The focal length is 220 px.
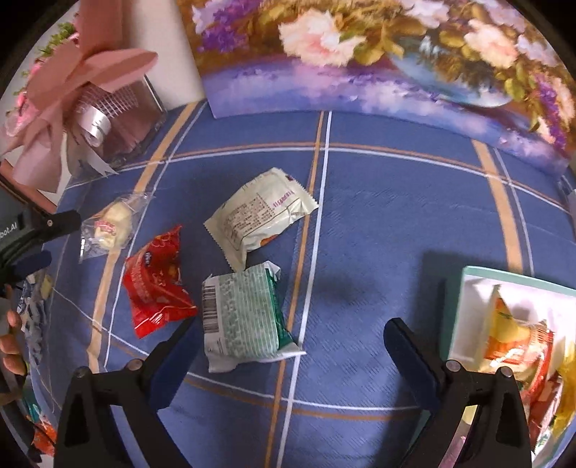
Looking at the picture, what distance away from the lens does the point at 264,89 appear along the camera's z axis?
0.214 meters

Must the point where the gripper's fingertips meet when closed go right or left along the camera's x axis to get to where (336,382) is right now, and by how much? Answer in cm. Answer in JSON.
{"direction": "right", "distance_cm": 3.1}

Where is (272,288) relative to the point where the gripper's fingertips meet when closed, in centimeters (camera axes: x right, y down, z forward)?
(-1.3, -1.3, 1.2)

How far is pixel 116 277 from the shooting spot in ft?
0.635

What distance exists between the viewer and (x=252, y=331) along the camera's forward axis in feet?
0.424

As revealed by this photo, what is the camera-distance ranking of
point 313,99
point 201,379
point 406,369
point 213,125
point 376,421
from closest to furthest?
1. point 406,369
2. point 376,421
3. point 201,379
4. point 313,99
5. point 213,125

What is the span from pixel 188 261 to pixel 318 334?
5.06 inches

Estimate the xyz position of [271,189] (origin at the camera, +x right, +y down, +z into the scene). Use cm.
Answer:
(-1.5, -5.2, 17.3)

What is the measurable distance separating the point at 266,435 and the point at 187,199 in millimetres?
231

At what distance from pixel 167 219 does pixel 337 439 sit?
0.256 m

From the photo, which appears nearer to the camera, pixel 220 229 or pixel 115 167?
pixel 220 229

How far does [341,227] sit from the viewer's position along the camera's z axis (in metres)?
0.172

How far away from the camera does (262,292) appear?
13.9 centimetres

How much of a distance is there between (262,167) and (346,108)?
0.130 meters

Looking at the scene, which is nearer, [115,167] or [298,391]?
[298,391]

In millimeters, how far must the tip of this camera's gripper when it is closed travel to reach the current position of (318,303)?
32

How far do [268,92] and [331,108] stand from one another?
0.262 ft

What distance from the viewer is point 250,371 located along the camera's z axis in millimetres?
145

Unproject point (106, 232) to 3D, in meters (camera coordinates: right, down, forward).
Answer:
(-0.194, -0.022, 0.171)

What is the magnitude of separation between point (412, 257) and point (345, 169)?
0.327 feet

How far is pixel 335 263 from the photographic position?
16.3 cm

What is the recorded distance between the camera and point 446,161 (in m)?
0.180

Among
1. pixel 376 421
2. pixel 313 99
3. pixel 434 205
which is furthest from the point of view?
pixel 313 99

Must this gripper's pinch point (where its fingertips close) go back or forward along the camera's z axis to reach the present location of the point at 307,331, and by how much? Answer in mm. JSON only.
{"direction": "forward", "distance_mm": 20}

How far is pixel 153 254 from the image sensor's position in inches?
5.66

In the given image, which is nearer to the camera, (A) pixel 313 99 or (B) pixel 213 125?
(A) pixel 313 99

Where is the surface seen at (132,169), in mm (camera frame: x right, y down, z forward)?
(-247, -131, 260)
